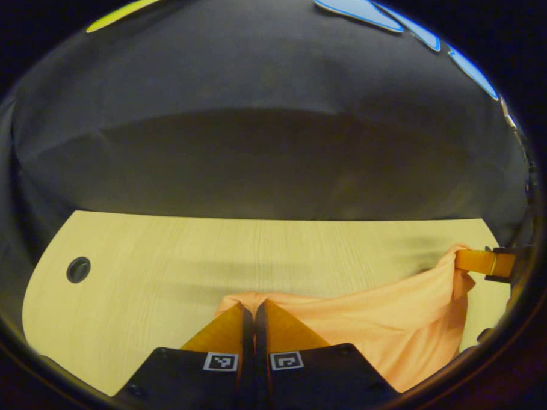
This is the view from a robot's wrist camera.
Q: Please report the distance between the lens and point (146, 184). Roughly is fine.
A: 22 centimetres
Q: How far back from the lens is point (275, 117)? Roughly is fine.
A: 17 centimetres
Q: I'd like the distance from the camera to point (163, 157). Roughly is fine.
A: 19 centimetres
